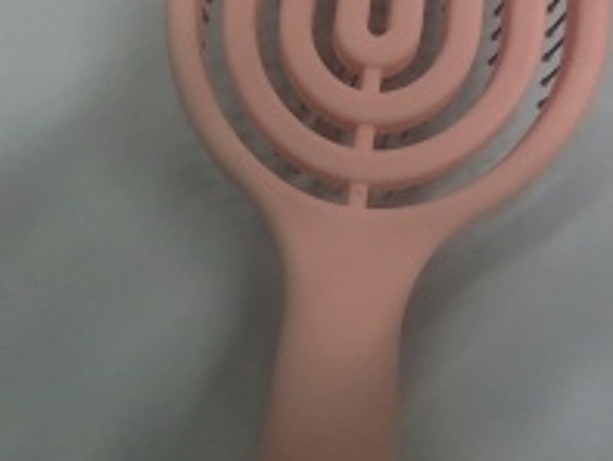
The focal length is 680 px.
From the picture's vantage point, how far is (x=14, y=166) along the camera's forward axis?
14.4 cm

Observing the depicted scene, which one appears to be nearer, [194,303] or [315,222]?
[315,222]

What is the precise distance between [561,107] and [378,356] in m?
0.049

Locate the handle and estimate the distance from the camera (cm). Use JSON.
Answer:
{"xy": [340, 394], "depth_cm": 11.1}

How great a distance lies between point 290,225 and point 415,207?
0.021 meters

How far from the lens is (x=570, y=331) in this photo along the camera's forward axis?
137 millimetres

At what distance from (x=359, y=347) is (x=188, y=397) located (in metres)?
0.043

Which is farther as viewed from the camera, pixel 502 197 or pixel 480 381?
pixel 480 381

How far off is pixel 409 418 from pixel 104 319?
0.064 metres

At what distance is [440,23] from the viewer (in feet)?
0.388

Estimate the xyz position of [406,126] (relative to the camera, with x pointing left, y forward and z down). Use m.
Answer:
(-0.017, 0.116, -0.018)

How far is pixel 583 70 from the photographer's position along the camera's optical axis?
108mm

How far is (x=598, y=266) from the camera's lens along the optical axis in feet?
0.454

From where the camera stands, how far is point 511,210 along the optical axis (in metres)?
0.140

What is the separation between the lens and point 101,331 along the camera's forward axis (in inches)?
5.49

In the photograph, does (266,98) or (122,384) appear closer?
(266,98)

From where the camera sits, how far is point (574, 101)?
4.28 inches

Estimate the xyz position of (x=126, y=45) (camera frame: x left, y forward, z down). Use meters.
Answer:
(0.041, 0.147, -0.042)
